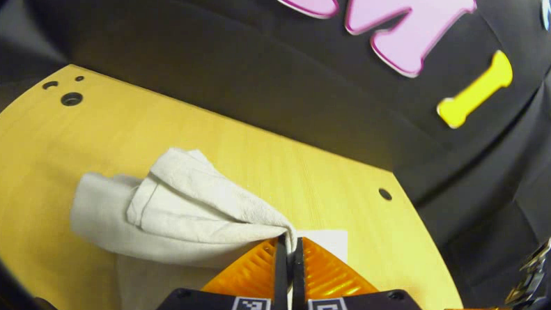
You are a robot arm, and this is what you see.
- Estimate the extra distance from the camera to the point at (342,51) compared with the white trousers at (173,214). I need it in millimeters. No need to be exact.
- 203 millimeters
- Which has the larger depth value, the point at (297,54) or the point at (288,198)?
- the point at (288,198)
- whats closer to the camera the point at (423,212) or the point at (256,36)
- the point at (256,36)
- What depth does the camera see the point at (407,134) at in millimeters? No need to be exact.
- 526 millimeters
